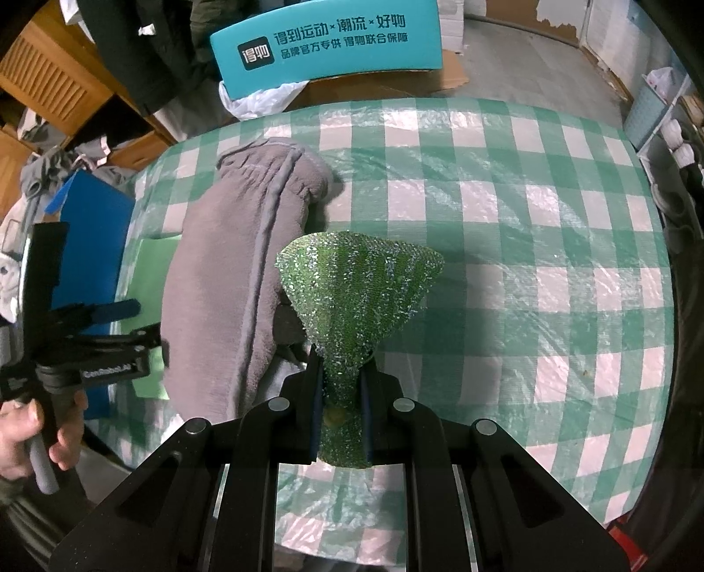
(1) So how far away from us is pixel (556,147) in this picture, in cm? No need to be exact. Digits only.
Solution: 17
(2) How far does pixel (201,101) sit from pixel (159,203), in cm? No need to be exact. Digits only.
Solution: 56
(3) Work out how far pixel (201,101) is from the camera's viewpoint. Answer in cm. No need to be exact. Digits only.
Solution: 57
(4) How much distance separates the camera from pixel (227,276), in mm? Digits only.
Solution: 156
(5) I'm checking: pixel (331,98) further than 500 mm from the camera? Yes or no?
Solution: no
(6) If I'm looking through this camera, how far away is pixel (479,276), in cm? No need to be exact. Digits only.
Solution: 18
